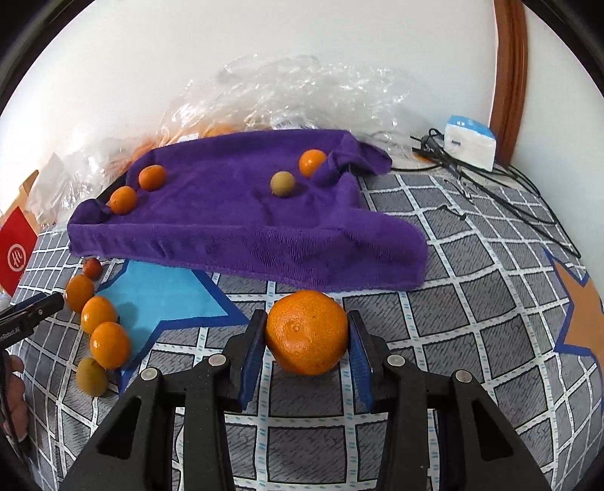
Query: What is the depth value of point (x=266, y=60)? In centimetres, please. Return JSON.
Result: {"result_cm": 30.8}
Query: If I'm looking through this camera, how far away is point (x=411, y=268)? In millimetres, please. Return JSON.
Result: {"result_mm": 139}
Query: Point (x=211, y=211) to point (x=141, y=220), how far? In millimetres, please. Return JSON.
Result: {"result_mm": 94}
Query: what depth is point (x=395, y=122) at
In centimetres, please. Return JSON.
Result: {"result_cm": 31.6}
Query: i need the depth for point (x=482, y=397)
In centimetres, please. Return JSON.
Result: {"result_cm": 4.9}
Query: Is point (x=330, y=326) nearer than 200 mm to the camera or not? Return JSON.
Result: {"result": true}
